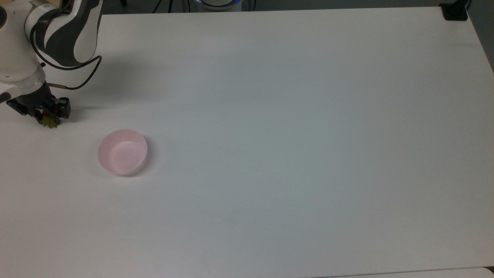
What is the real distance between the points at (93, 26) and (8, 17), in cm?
14.1
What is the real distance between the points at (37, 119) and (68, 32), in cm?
34.0
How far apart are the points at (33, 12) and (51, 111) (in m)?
0.268
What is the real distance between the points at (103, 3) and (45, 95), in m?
0.260
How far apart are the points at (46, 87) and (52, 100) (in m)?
0.041
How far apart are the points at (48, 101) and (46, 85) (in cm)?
4.2
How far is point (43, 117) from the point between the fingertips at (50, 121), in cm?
2.0
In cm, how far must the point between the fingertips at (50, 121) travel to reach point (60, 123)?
2.7
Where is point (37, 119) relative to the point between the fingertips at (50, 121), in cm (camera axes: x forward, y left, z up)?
-3.1, 1.7, 0.3
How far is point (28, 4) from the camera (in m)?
0.668
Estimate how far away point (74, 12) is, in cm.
66.5
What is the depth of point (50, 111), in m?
0.850
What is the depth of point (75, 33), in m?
0.664
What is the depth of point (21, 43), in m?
0.654
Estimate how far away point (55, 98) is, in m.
0.834
